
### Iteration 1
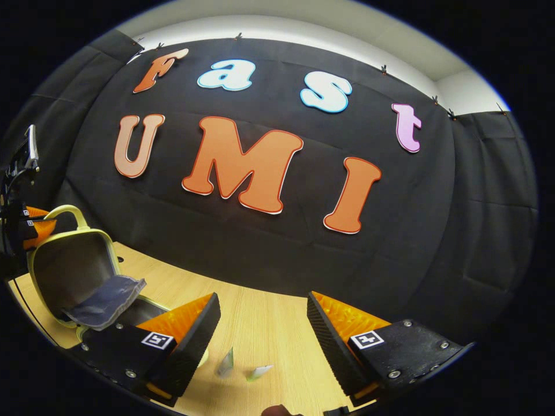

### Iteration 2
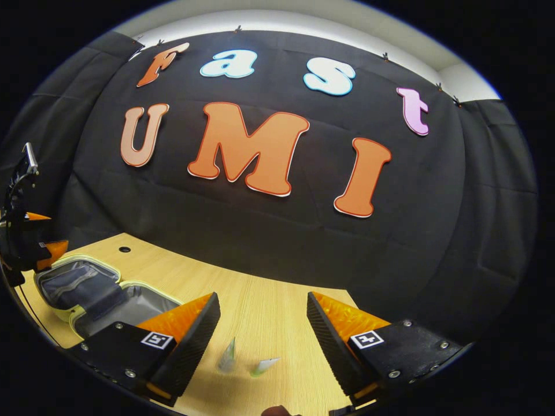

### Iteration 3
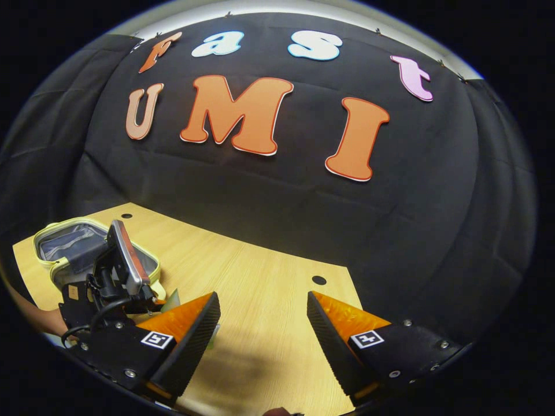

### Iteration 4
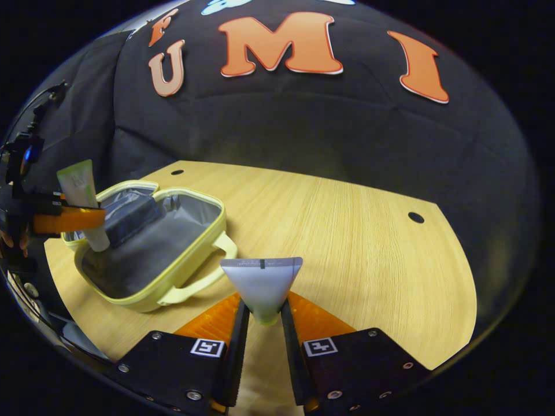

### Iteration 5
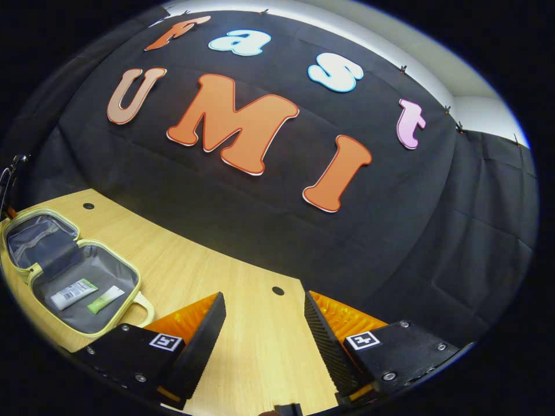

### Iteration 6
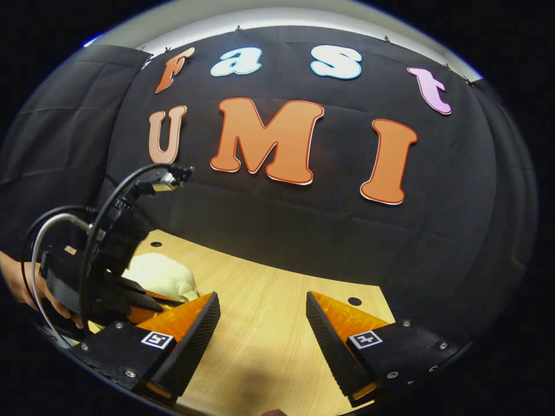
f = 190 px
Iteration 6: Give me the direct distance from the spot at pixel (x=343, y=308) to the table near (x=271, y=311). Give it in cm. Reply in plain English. 41.0 cm
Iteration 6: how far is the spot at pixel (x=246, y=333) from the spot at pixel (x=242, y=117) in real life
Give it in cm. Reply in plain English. It's about 73.0 cm.
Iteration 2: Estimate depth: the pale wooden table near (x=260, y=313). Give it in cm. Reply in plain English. Roughly 46.9 cm from the viewpoint.
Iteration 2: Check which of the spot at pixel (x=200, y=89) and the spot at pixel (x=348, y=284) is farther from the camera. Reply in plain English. It would be the spot at pixel (x=348, y=284).
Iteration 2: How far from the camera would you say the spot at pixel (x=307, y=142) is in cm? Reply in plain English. I'd estimate 56.6 cm.
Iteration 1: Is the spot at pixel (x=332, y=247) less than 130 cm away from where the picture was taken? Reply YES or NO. YES.
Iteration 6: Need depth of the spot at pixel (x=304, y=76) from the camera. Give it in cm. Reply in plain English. It's about 48.3 cm away.
